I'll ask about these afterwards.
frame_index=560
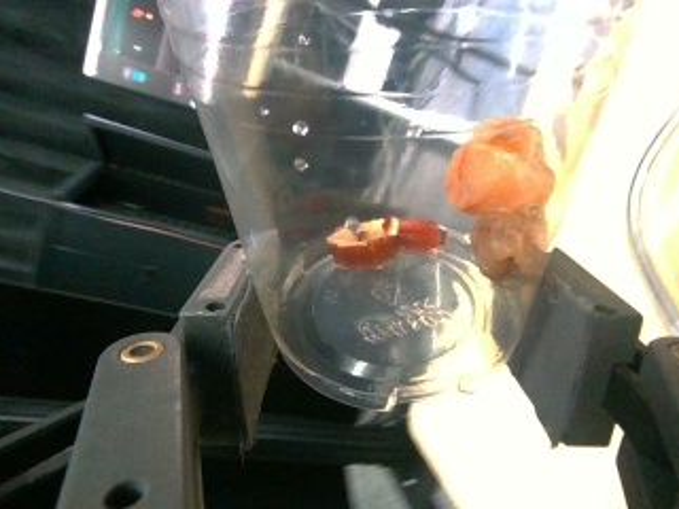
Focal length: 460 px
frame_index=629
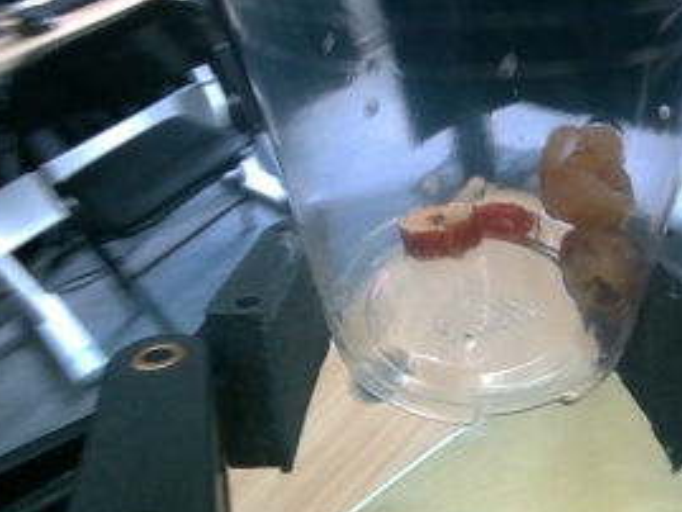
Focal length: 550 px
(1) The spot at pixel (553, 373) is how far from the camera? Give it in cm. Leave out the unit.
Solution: 8.0
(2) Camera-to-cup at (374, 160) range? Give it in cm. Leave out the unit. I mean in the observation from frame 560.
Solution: 6.2
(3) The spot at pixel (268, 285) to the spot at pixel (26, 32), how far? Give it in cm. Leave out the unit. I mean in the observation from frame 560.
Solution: 191.4
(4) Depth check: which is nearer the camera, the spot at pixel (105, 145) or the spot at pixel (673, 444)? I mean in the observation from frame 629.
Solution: spot at pixel (673, 444)
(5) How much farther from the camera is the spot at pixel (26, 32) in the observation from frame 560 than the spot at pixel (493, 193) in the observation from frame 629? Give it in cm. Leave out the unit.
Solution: 145.9
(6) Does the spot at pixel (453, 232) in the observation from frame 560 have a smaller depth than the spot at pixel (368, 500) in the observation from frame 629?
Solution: yes
